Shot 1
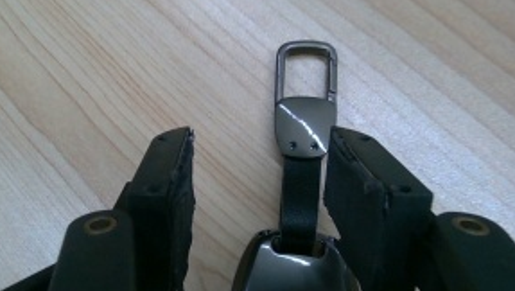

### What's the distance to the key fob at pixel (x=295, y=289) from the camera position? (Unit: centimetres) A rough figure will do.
11 cm

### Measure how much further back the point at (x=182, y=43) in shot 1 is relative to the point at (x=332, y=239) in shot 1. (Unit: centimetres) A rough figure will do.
3 cm

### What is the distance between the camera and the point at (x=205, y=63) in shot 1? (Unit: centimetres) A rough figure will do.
15 cm

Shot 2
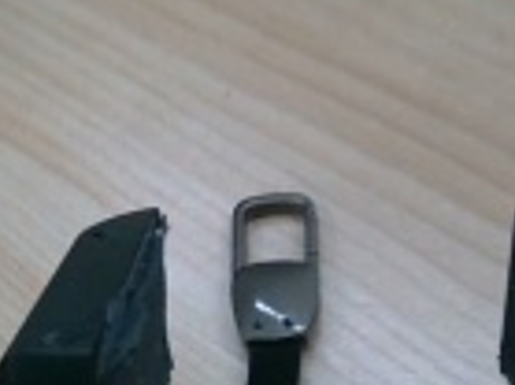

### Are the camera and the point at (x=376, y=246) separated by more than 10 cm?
yes

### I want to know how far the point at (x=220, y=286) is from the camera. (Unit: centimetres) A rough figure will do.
20 cm

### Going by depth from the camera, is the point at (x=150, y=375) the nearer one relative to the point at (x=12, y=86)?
yes

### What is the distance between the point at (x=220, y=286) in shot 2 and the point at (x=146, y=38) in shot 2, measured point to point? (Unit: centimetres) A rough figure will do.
9 cm

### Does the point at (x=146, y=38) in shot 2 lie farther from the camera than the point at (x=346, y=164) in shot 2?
yes

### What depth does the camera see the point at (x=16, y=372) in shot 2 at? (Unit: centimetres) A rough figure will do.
7 cm

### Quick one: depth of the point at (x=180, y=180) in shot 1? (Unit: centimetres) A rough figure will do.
8 cm

